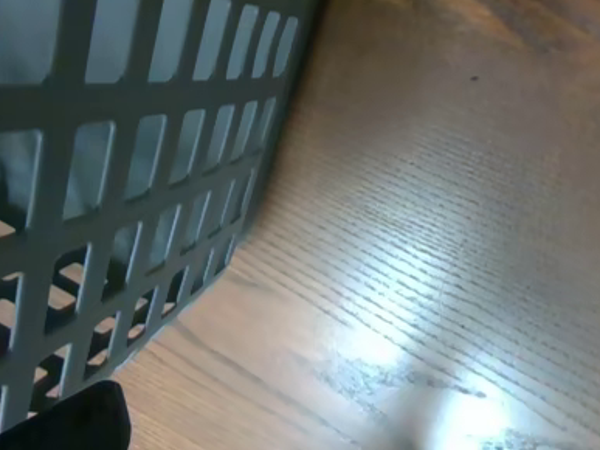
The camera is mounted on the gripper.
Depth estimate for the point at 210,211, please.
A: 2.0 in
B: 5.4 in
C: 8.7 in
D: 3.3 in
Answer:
C
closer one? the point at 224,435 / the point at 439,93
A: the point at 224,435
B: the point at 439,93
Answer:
B
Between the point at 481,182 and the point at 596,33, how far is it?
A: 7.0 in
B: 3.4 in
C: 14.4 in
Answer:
B
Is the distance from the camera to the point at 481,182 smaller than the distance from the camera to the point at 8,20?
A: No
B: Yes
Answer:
B
